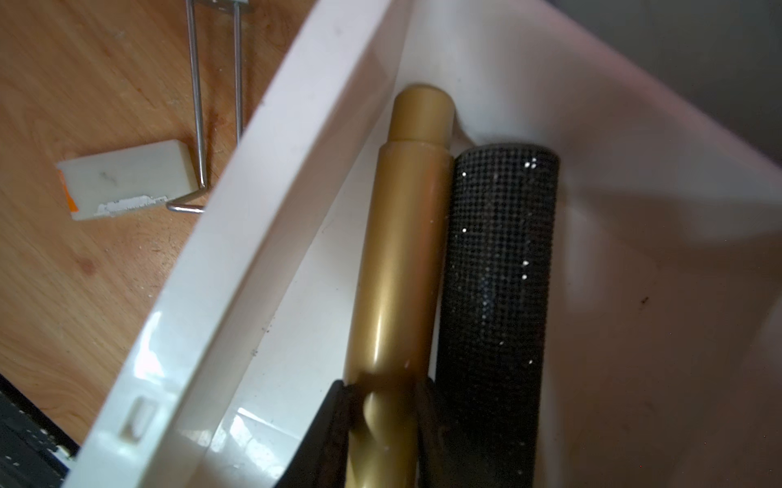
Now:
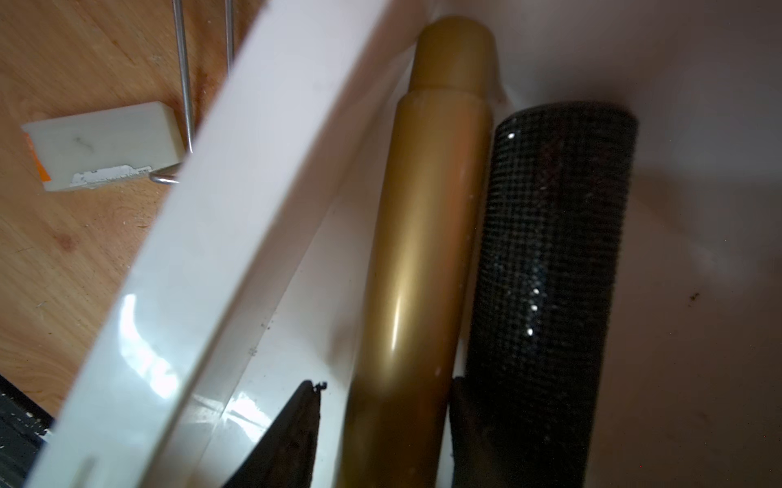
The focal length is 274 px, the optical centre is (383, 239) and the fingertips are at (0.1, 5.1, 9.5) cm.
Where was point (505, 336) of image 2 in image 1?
[461, 330]
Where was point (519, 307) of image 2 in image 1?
[469, 306]
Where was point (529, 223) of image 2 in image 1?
[475, 238]
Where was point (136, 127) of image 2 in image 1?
[154, 162]
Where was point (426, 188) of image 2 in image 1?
[401, 217]
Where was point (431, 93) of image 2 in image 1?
[402, 144]
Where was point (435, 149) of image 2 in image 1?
[406, 187]
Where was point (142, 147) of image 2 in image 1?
[159, 179]
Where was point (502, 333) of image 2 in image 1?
[458, 329]
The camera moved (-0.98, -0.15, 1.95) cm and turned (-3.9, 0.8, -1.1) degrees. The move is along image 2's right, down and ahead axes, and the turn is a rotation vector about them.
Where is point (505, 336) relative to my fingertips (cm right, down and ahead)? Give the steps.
In image 1: (461, 330)
Lens distortion: small
With the camera's turn undone = (461, 330) rotated by (3.9, -0.8, 1.1) degrees = (454, 311)
Parallax in x = 454 − 505 = -51 px
Pixels from centre = 454 − 383 = 71 px
Depth = (focal length × move right − pixels from centre × move ahead) ÷ parallax = (274 × (-0.98) − 71 × 1.95) ÷ (-51) = (-268.52 − 138.45) ÷ (-51) = -406.97 ÷ (-51) = 8.0 cm
Right of the camera ≈ 3.6 cm
Down from the camera ≈ 2.6 cm
Offset = (right, down, depth) − fingertips = (3.6, 2.6, 8.0) − (0.1, 5.1, 9.5) = (3.5, -2.5, -1.5) cm
Would closing now pinch that exact spot? no
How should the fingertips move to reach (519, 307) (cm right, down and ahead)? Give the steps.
In image 1: (469, 306)
Lens distortion: small
With the camera's turn undone = (469, 306) rotated by (3.9, -0.8, 1.1) degrees = (463, 288)
Parallax in x = 463 − 519 = -56 px
Pixels from centre = 463 − 383 = 80 px
Depth = (focal length × move right − pixels from centre × move ahead) ÷ parallax = (274 × (-0.98) − 80 × 1.95) ÷ (-56) = (-268.52 − 156) ÷ (-56) = -424.52 ÷ (-56) = 7.6 cm
Right of the camera = (x − centre x) × depth ÷ focal length = (519 − 383) × 7.6 ÷ 274 = 3.8 cm
Down from the camera = (y − centre y) × depth ÷ focal length = (307 − 239) × 7.6 ÷ 274 = 1.9 cm
Offset = (right, down, depth) − fingertips = (3.8, 1.9, 7.6) − (0.1, 5.1, 9.5) = (3.7, -3.2, -1.9) cm
Would closing now pinch that exact spot? no
